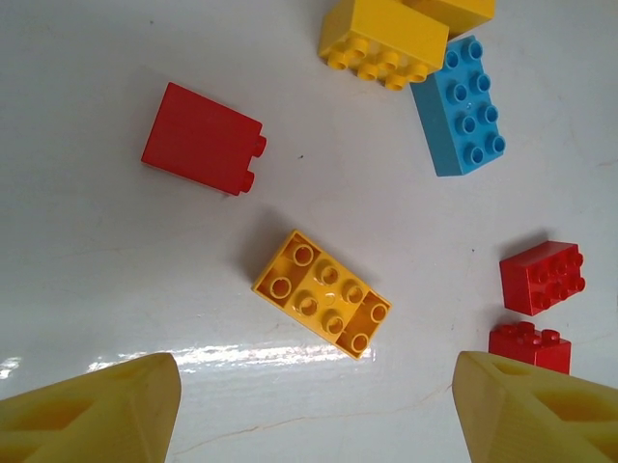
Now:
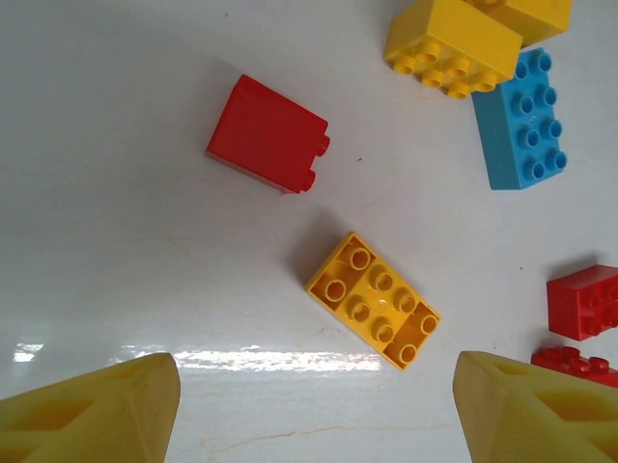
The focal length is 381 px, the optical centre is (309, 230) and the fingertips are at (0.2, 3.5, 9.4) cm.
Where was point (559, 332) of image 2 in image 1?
[514, 308]
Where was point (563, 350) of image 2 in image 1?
[518, 326]
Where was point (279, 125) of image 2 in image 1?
[211, 130]
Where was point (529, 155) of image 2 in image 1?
[468, 141]
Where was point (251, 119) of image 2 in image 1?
[182, 126]
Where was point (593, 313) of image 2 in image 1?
[543, 289]
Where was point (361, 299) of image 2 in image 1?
[309, 294]
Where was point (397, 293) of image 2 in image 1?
[344, 285]
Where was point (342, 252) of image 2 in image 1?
[285, 249]
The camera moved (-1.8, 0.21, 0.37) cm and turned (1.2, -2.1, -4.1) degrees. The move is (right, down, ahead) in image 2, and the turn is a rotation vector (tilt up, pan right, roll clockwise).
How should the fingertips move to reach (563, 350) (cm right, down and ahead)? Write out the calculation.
In image 1: (518, 326)
Lens distortion: small
With the camera's turn undone = (518, 326) rotated by (-1.2, 2.1, 4.1) degrees = (530, 352)
Shift in x = 530 - 563 = -33 px
Pixels from centre = 530 - 309 = 221 px
Depth = (focal length * move right - pixels from centre * move ahead) / shift = (381 * (-1.8) - 221 * 0.37) / (-33) = (-685.8 - 81.77) / (-33) = -767.57 / (-33) = 23.3 cm
Right of the camera ≈ 15.7 cm
Down from the camera ≈ 7.4 cm
From the fingertips = (right, down, depth) - fingertips = (15.7, 7.4, 23.3) - (0.2, 3.5, 9.4) = (15.5, 3.9, 13.9) cm
If I closed now, would that point be between the fingertips? no
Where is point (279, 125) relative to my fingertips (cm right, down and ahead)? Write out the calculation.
In image 1: (211, 130)
Lens distortion: small
With the camera's turn undone = (211, 130) rotated by (-1.2, 2.1, 4.1) degrees = (233, 133)
Shift in x = 233 - 279 = -46 px
Pixels from centre = 233 - 309 = -76 px
Depth = (focal length * move right - pixels from centre * move ahead) / shift = (381 * (-1.8) - (-76) * 0.37) / (-46) = (-685.8 - (-28.12)) / (-46) = -657.68 / (-46) = 14.3 cm
Right of the camera = (x - centre x) * depth / focal length = (279 - 309) * 14.3 / 381 = -1.1 cm
Down from the camera = (y - centre y) * depth / focal length = (125 - 230) * 14.3 / 381 = -3.9 cm
From the fingertips = (right, down, depth) - fingertips = (-1.1, -3.9, 14.3) - (0.2, 3.5, 9.4) = (-1.3, -7.4, 4.9) cm
If I closed now, would that point be between the fingertips? no
